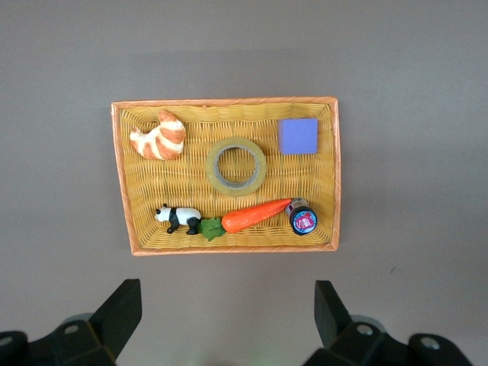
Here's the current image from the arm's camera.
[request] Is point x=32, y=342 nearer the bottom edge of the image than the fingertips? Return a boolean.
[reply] true
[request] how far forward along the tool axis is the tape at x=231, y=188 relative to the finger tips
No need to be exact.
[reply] 40 centimeters
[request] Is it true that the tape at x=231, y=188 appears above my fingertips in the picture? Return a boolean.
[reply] true
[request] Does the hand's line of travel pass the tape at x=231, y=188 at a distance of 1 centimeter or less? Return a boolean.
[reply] false
